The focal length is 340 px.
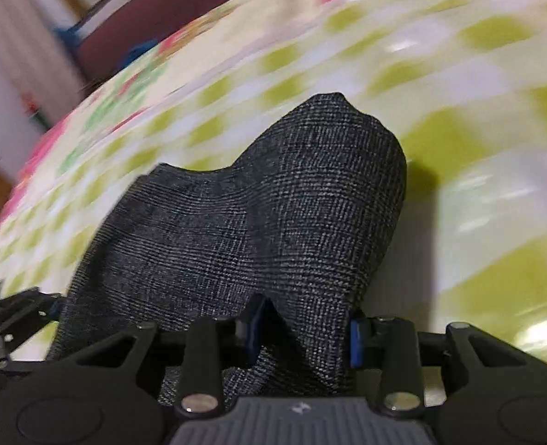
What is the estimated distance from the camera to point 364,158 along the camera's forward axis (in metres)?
0.130

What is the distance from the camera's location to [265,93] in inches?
14.78

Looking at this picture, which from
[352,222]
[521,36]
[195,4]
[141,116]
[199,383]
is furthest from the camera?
[195,4]

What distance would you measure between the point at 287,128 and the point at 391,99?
4.80 inches

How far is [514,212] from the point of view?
136 mm

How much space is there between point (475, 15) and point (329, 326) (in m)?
0.295

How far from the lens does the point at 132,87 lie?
0.791 metres

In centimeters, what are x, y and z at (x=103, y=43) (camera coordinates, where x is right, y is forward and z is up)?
(-120.2, 192.5, 121.7)

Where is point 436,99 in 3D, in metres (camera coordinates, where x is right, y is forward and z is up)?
(0.110, 0.205, 0.085)

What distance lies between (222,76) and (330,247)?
0.446 meters

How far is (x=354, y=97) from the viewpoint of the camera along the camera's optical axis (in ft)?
0.871

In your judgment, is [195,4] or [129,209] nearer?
[129,209]

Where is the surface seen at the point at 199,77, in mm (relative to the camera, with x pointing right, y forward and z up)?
(-129, 535, 243)

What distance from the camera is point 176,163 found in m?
0.370

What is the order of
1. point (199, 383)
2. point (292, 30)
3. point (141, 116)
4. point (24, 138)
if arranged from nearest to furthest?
1. point (199, 383)
2. point (292, 30)
3. point (141, 116)
4. point (24, 138)

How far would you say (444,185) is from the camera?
0.547 ft

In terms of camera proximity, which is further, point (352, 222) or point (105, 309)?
point (105, 309)

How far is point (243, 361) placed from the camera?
0.091 meters

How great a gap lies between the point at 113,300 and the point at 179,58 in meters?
0.672

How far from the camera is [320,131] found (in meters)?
0.143

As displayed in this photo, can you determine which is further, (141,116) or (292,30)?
(141,116)

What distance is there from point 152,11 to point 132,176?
75.63 inches

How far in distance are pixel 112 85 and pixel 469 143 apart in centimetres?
119.0
